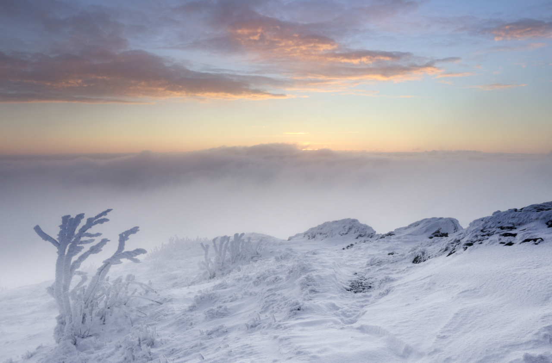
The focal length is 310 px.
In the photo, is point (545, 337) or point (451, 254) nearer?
point (545, 337)

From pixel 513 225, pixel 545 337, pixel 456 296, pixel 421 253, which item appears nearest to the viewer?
pixel 545 337

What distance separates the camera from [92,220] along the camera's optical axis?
577 centimetres

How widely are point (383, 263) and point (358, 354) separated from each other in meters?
4.61

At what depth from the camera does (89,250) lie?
18.8ft

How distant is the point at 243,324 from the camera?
468 cm

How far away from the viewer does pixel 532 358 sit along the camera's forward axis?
2.37 m

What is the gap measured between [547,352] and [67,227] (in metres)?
6.75

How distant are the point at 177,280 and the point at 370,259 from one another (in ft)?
20.6

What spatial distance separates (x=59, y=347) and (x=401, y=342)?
5075mm

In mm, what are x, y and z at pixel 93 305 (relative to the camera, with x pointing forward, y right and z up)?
(5793, -3451, -2355)

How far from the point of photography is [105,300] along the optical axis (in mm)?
6078

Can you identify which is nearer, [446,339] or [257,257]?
[446,339]

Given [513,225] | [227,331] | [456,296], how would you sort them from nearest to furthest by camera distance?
[456,296]
[227,331]
[513,225]

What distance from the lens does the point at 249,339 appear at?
13.1 feet

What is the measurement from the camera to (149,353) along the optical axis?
4.21 m

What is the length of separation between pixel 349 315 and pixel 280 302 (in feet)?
3.88

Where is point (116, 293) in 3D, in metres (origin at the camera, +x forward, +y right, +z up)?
(6.23, -3.25, -2.27)

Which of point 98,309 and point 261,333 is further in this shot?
point 98,309

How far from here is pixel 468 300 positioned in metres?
3.65

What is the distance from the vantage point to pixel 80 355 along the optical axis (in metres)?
4.64

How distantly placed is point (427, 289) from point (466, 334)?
1.64 meters

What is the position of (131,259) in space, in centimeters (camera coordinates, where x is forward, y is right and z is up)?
(561, -264, -144)
